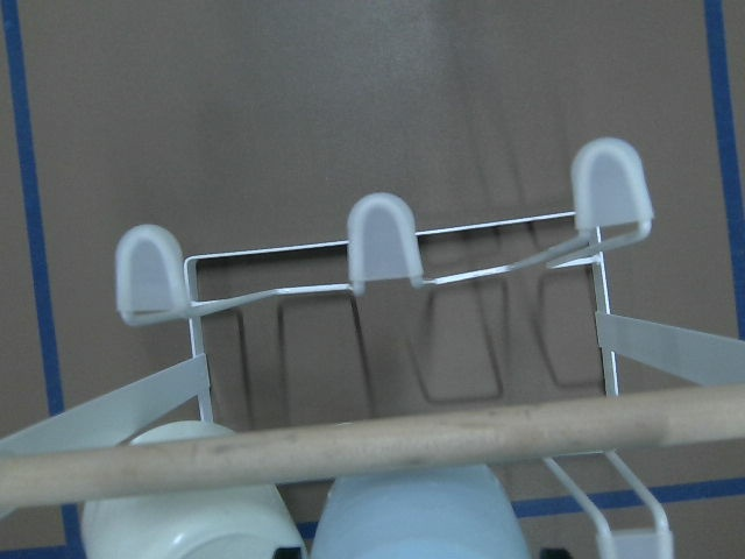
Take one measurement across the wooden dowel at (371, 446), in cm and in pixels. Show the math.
True span ~ 1.2 cm
Edges: (369, 421), (375, 472)
Span in the image = sqrt((375 - 369)**2 + (472 - 421)**2) = 51 px
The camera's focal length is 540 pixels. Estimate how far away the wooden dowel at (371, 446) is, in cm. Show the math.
Distance = focal length * true span / span in the image = 540 * 1.2 / 51 = 12.7 cm
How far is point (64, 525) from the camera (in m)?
0.320
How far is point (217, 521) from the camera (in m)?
0.155
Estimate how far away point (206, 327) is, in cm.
31.0
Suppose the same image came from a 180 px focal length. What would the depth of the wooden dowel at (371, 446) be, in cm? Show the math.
Distance = focal length * true span / span in the image = 180 * 1.2 / 51 = 4.2 cm
